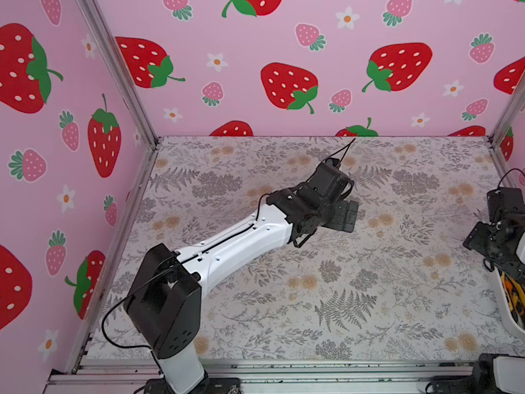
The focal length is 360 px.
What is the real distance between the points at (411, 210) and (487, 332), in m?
0.355
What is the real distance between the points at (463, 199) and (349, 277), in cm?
43.4
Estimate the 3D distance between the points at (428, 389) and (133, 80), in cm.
110.5
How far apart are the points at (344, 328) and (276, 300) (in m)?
0.177
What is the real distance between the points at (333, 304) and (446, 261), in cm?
32.5
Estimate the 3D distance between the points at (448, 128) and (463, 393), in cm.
81.3
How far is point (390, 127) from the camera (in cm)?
124.1
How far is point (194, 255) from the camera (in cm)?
48.0
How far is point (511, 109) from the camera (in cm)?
115.7
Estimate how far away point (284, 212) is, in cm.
58.2
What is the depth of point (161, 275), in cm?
50.2
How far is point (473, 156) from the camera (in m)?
1.193
